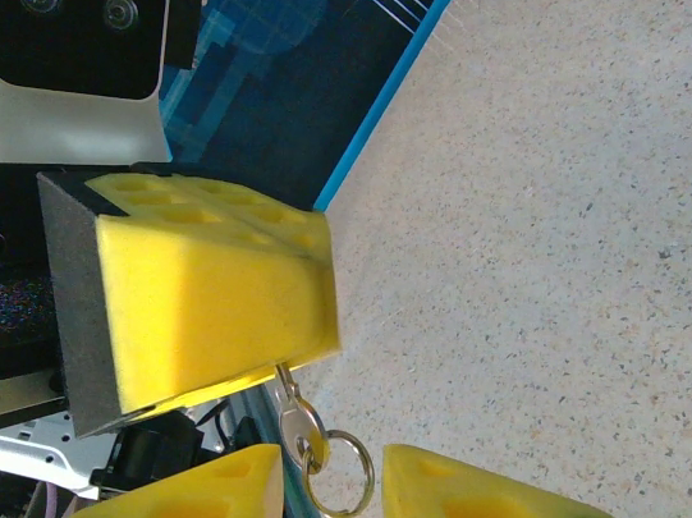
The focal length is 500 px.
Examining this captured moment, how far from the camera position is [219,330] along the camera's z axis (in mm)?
80

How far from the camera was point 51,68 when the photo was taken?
0.13 m

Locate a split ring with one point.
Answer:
(346,480)

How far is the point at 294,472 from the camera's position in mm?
447

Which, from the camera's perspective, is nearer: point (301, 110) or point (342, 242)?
point (342, 242)

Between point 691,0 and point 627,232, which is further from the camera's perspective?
point 691,0

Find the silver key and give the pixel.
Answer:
[297, 420]

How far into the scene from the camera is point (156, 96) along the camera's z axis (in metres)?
0.15

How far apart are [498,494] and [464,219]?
369 millimetres

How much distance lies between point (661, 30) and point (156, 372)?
39.7 cm

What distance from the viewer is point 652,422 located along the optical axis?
23.3 centimetres

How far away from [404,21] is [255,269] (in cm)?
75.6

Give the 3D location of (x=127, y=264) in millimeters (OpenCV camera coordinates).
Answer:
(-36, 1, 81)

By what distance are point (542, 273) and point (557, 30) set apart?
0.795 feet

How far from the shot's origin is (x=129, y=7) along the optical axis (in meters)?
0.13

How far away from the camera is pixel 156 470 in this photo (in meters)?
0.40

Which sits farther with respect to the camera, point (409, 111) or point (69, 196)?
point (409, 111)

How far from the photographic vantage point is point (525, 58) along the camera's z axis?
1.523ft

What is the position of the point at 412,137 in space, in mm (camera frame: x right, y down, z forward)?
(75, -137, 577)
